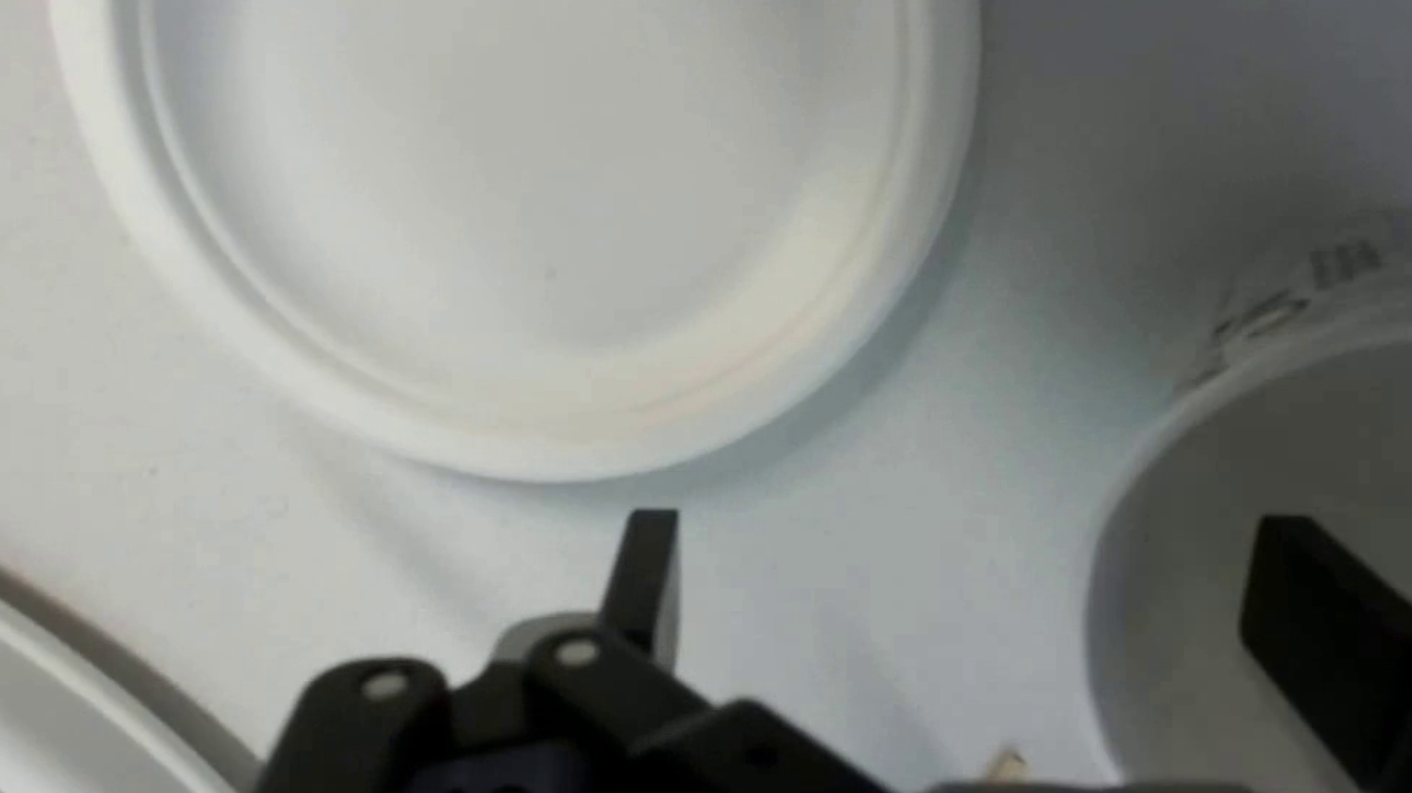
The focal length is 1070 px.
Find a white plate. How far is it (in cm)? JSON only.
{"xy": [530, 156], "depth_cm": 19.7}
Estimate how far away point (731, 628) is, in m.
0.237
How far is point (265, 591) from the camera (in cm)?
22.3
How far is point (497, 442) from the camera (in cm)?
20.2
